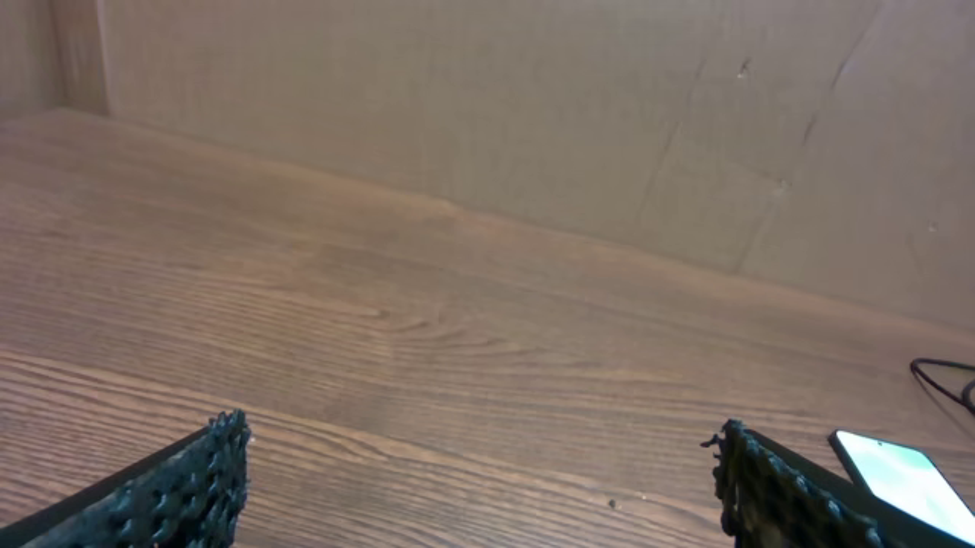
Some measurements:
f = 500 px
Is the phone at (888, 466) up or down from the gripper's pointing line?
Down
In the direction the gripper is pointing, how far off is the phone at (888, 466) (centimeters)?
Around 18.9cm
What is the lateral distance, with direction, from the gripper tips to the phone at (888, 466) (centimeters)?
Right: 29.2cm
